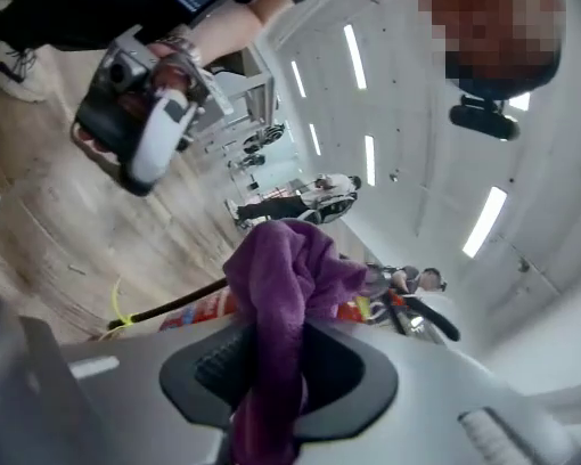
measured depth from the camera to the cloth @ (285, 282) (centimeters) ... 9.4
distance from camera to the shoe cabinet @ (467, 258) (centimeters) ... not in frame
